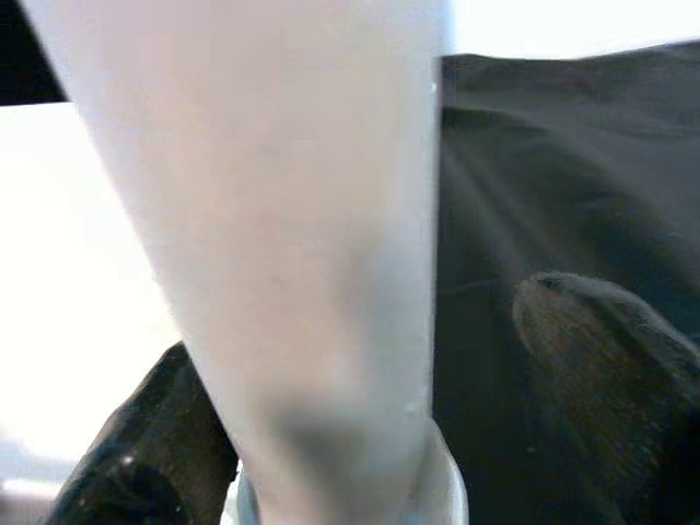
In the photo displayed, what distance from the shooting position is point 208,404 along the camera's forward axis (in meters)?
0.066

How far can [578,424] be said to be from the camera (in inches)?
2.99

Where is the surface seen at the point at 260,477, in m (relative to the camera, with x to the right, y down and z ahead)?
(-0.014, 0.035, 0.071)

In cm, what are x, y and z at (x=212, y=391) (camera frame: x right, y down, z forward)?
(-2.2, 2.2, 7.1)

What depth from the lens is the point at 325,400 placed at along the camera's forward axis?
0.061m

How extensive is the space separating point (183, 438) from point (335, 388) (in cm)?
2.3

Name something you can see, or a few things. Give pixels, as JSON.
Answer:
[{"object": "leg", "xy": [317, 251]}]

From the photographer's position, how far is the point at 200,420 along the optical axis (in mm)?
65

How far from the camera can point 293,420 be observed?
6.2 centimetres

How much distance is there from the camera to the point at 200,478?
0.064 meters

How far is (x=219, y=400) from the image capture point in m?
0.069

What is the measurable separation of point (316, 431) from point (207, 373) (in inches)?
0.77

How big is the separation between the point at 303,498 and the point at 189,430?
0.069 feet

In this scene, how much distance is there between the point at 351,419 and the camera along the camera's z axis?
64 mm

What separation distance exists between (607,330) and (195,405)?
66 millimetres
